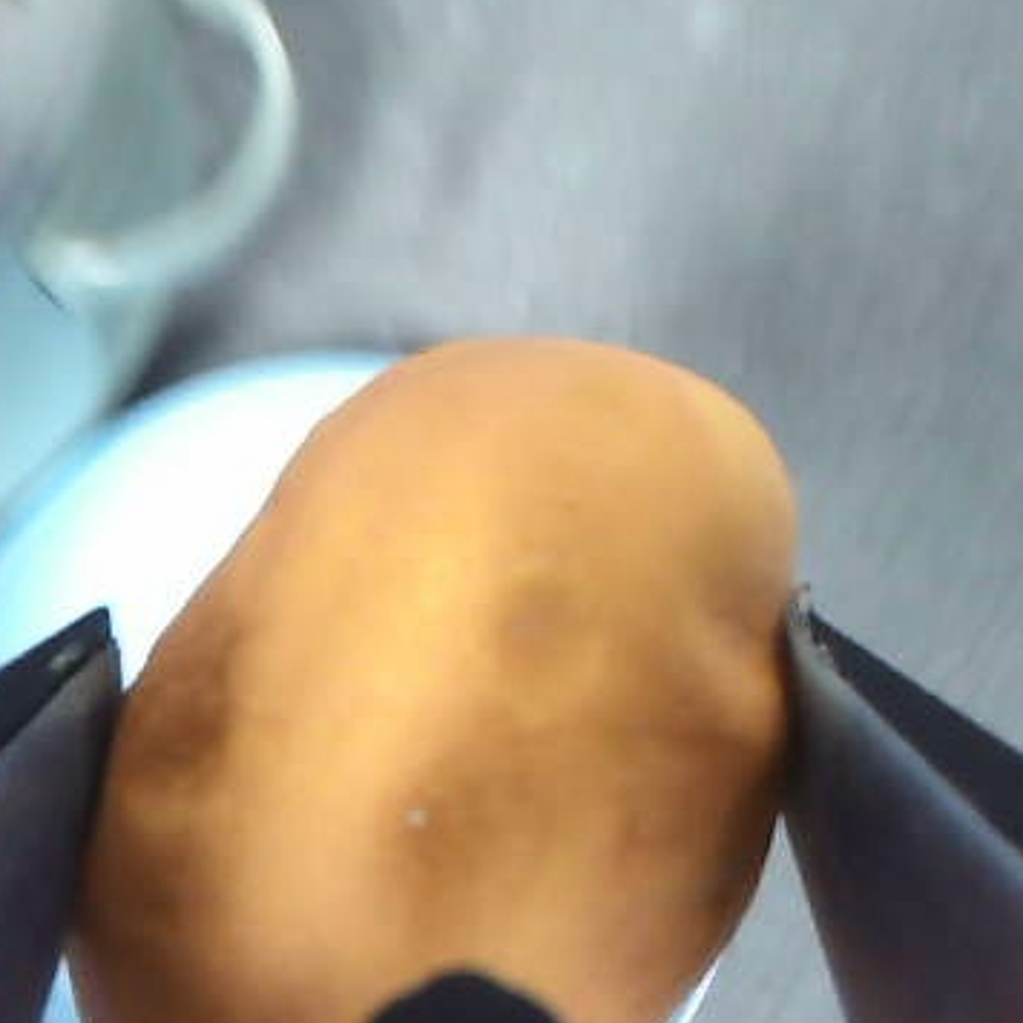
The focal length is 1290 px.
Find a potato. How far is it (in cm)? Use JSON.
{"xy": [455, 725], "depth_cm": 9.7}
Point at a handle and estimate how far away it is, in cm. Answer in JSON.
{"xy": [153, 254], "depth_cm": 22.6}
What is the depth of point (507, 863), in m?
0.10
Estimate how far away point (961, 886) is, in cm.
9.1
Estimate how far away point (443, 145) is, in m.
0.36
